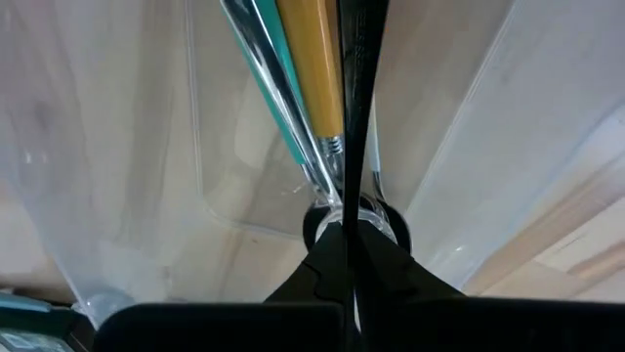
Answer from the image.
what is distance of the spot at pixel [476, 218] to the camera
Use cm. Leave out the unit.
17.5
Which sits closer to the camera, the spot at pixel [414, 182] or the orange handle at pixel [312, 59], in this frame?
orange handle at pixel [312, 59]
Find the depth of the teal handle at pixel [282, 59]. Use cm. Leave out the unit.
11.0
